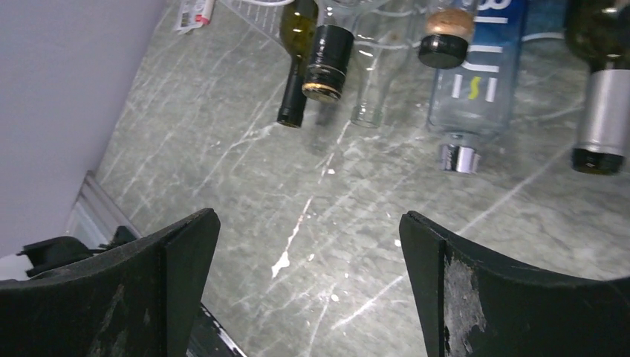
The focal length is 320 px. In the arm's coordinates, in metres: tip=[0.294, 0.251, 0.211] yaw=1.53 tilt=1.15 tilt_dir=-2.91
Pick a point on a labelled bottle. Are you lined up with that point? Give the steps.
Labelled bottle: at (449, 26)
Where the gripper would land if it went straight down: (420, 232)
Error right in the picture ≈ 0.062 m
Error up in the picture ≈ 0.109 m
Picture right, in the arm's axes = (cos(yaw), sin(yaw)) = (cos(1.53), sin(1.53)) = (0.041, 0.999)
Picture up, in the arm's axes = (-sin(yaw), cos(yaw)) = (-0.999, 0.041)
Move = error right × picture right + error up × picture up = 0.062 × (0.041, 0.999) + 0.109 × (-0.999, 0.041) = (-0.106, 0.066) m
New position = tip + move = (0.294, 0.251) + (-0.106, 0.066) = (0.188, 0.317) m
Length of the move = √((-0.106)² + 0.066²) = 0.125 m
Lined up (within 0.02 m)? 0.125 ≥ 0.02, so no
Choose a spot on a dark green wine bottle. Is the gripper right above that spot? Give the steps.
Dark green wine bottle: at (298, 21)
Where the gripper would land if it went straight down: (420, 232)
Error right in the picture ≈ -0.098 m
Error up in the picture ≈ 0.224 m
Picture right, in the arm's axes = (cos(yaw), sin(yaw)) = (cos(1.53), sin(1.53)) = (0.041, 0.999)
Picture up, in the arm's axes = (-sin(yaw), cos(yaw)) = (-0.999, 0.041)
Move = error right × picture right + error up × picture up = -0.098 × (0.041, 0.999) + 0.224 × (-0.999, 0.041) = (-0.228, -0.089) m
New position = tip + move = (0.294, 0.251) + (-0.228, -0.089) = (0.066, 0.162) m
Length of the move = √((-0.228)² + (-0.089)²) = 0.245 m
Lined up (within 0.02 m)? 0.245 ≥ 0.02, so no
